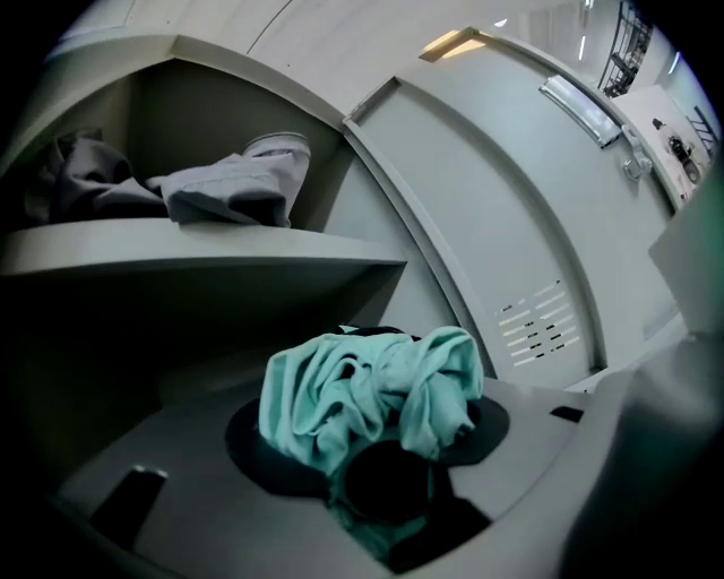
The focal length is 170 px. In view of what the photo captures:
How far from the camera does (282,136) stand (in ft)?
0.352

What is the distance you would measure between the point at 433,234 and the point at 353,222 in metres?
0.131

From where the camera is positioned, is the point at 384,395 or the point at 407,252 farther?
the point at 407,252

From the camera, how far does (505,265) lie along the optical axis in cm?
12.2

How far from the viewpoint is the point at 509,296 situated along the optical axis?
0.121 meters

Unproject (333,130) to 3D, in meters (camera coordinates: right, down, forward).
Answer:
(-0.045, -0.238, 0.203)

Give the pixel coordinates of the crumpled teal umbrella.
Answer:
(362, 390)

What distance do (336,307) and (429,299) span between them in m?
0.150

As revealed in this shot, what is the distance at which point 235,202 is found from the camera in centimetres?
6.1

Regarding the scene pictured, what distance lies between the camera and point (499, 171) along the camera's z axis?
0.366ft

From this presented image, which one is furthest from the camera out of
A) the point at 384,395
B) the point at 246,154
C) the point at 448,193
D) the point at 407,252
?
the point at 407,252

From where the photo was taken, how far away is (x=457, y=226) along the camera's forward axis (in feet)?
0.470

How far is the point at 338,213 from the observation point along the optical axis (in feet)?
0.854

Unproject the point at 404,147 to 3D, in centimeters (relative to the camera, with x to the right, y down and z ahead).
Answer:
(4.9, -16.3, 16.3)

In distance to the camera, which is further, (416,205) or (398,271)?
(398,271)

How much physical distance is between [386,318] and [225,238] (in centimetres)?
19.8

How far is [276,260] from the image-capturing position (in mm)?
81

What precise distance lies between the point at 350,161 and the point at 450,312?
252 mm
